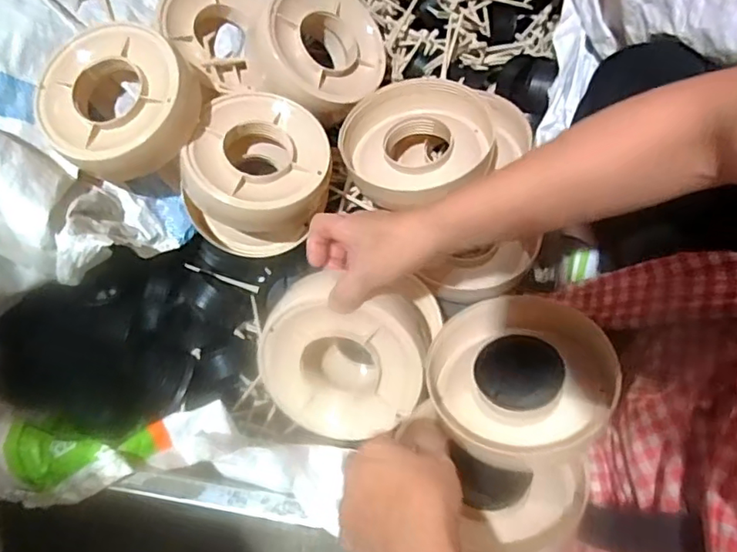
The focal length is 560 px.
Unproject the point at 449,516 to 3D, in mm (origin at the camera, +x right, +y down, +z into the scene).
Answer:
(47, 139, 326)

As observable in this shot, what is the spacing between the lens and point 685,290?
0.457 meters

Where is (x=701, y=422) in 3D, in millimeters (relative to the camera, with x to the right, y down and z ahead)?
(222, 97, 374)

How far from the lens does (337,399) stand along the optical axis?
52.1cm

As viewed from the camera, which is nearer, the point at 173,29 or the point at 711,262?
the point at 711,262

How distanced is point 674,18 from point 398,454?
0.445 meters

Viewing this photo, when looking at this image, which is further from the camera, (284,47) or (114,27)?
(284,47)

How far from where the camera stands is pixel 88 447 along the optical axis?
48.9 cm

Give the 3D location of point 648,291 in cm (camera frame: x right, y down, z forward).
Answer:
(24.1, 1.4, 48.2)

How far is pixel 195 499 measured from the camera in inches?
19.25

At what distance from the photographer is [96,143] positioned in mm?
546

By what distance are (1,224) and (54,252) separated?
4.9 cm

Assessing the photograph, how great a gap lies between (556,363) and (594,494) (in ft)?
0.366

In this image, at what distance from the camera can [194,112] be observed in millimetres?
579

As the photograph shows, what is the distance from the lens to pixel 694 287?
45.2cm

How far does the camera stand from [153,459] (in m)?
0.495

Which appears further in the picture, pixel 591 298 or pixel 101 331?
pixel 101 331

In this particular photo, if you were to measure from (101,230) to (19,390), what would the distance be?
0.235m

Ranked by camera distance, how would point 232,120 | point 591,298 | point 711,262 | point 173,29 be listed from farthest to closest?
point 173,29 → point 232,120 → point 591,298 → point 711,262

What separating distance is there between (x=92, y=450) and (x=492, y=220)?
0.389 metres

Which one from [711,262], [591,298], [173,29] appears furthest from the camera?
[173,29]

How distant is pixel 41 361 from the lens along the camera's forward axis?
2.179ft

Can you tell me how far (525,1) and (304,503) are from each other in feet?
2.162
